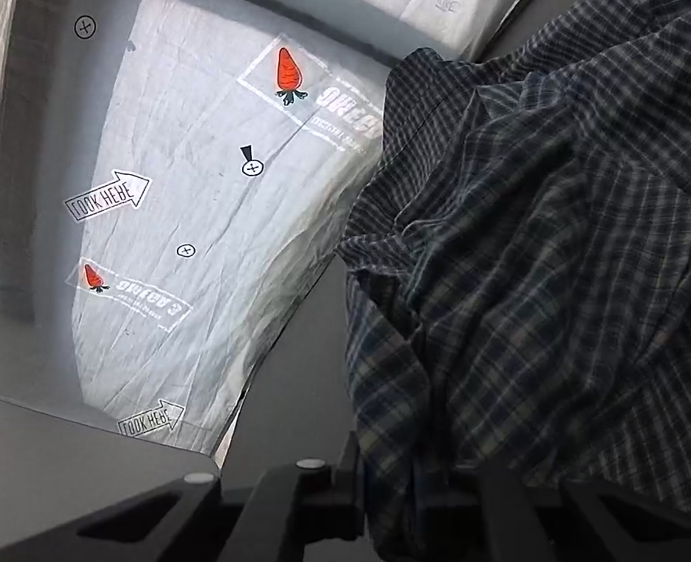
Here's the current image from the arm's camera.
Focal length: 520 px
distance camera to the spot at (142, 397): 95.7 centimetres
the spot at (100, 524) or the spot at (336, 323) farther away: The spot at (336, 323)
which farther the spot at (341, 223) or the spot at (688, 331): The spot at (341, 223)
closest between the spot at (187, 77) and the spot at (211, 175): The spot at (187, 77)
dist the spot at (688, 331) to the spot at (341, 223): 55.4 centimetres
